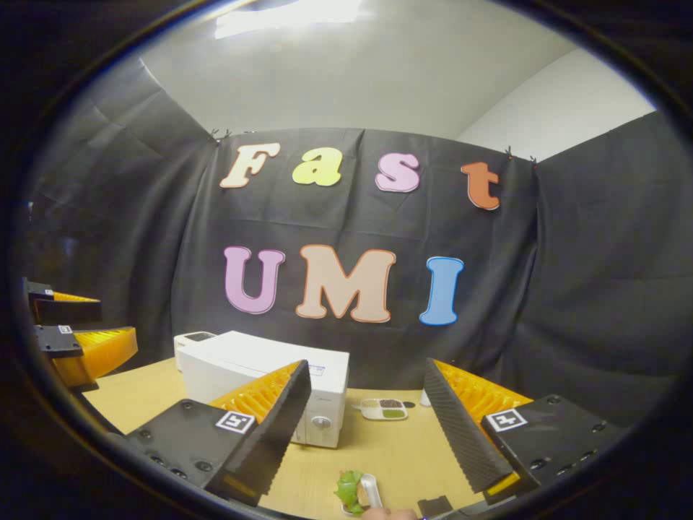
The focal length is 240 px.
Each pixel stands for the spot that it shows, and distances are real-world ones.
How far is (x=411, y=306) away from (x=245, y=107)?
8.720 ft

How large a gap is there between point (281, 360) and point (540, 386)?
93.8cm

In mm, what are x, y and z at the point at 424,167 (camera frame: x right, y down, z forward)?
(349, -488, 944)

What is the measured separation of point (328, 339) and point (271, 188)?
0.775 m

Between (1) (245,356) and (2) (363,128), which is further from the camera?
(2) (363,128)

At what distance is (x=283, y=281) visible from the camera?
89.3cm

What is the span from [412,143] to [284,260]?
0.874 m

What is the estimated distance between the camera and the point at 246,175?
998 millimetres

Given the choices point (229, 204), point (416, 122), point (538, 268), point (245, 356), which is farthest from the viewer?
point (416, 122)

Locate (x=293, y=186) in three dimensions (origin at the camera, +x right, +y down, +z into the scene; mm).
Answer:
(-241, -367, 967)

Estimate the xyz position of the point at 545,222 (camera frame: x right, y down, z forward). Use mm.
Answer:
(870, -201, 731)

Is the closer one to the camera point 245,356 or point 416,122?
point 245,356

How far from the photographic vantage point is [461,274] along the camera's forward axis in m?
0.847

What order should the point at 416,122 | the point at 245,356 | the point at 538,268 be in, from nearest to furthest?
the point at 245,356
the point at 538,268
the point at 416,122

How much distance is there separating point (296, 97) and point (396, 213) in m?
1.987

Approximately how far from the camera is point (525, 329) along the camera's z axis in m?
0.723

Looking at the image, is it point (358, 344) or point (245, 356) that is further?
point (358, 344)

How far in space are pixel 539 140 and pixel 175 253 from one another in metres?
2.238

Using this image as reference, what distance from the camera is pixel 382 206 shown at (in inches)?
36.33

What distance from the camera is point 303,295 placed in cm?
87.7

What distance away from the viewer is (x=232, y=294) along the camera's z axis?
88.9 cm

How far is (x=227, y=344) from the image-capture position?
566 millimetres

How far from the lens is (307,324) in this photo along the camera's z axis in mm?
857
